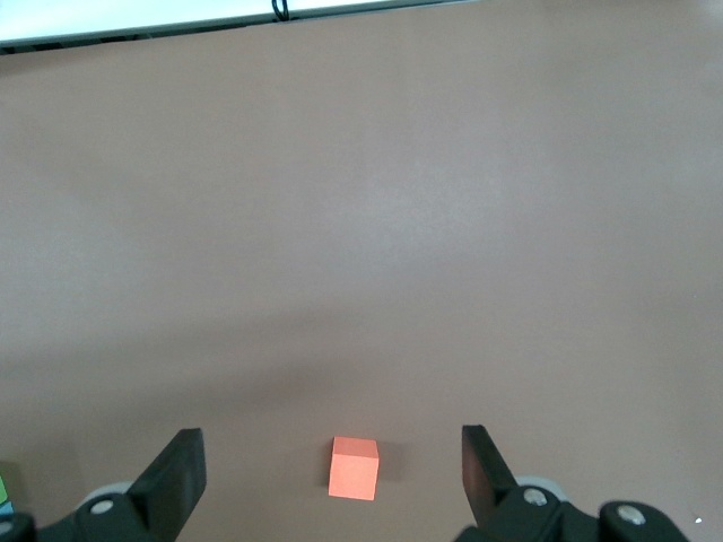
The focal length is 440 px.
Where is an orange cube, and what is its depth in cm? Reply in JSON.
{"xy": [353, 468], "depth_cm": 59.6}
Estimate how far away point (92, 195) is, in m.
0.621
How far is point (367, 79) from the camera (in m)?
0.625
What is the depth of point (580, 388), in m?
0.654
